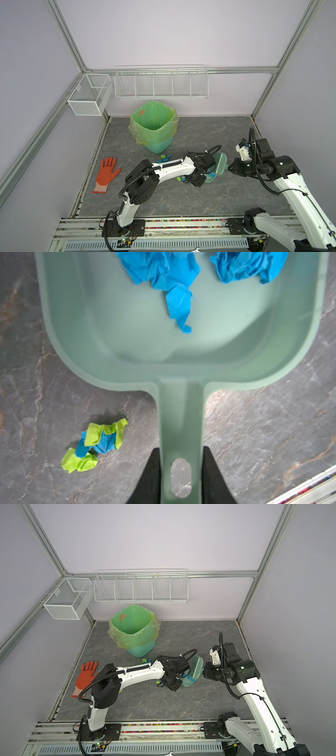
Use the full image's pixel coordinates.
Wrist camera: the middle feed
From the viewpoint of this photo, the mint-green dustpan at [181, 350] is 10.5 cm away.
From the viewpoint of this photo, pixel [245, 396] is 11.8 cm away.
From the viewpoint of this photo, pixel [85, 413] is 12.9 cm away.
